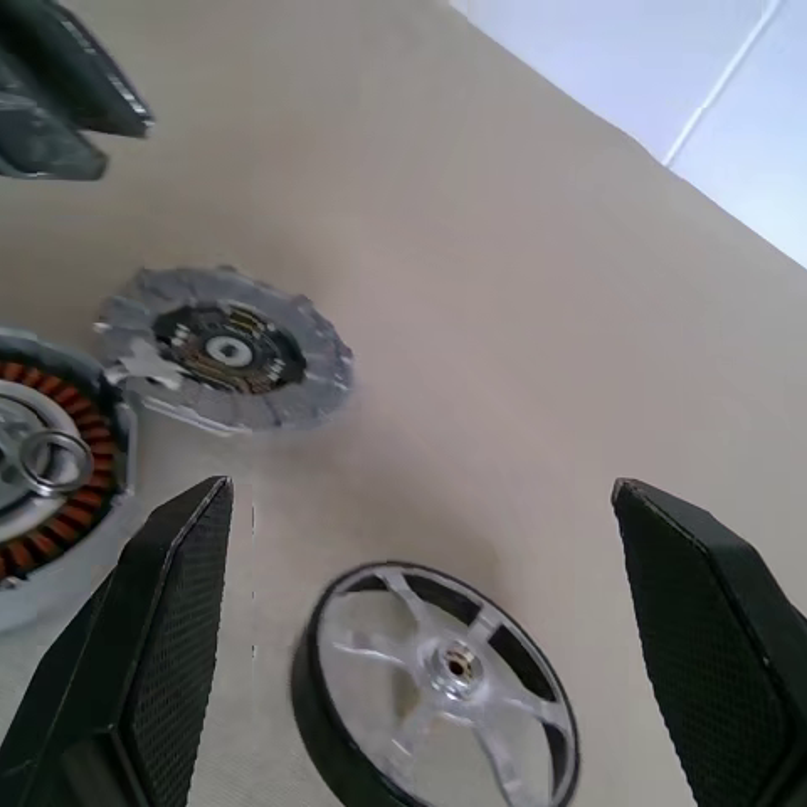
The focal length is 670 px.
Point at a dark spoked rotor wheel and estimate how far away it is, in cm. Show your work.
Location: (478, 673)
Endpoints: (291, 685), (560, 685)
Size in pixels = 560 - 291 = 269 px
True size ≈ 7.5 cm
Depth = focal length × true size / size in pixels = 670 × 7.5 / 269 = 18.7 cm
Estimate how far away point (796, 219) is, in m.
0.519
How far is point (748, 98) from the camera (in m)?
0.521
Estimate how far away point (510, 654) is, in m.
0.196
